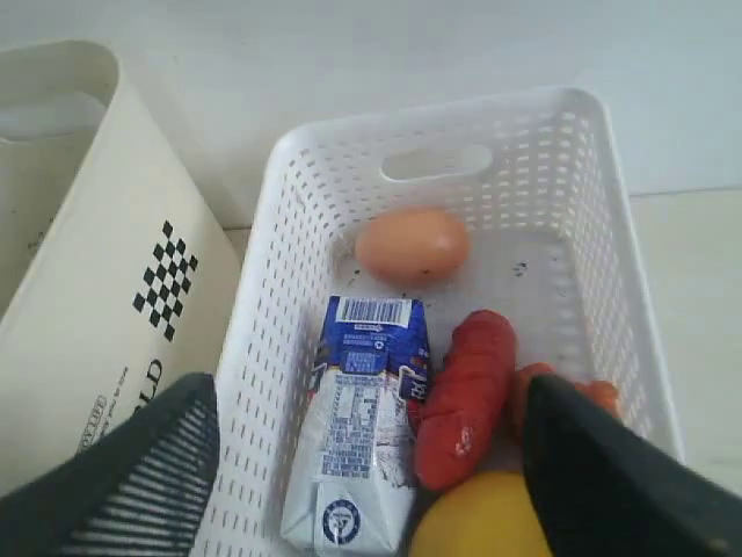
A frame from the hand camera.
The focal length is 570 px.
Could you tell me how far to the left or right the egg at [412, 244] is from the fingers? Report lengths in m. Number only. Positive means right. 0.022
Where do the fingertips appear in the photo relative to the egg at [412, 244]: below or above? below
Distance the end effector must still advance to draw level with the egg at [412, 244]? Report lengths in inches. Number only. 6.4
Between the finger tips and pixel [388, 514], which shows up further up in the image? the finger tips
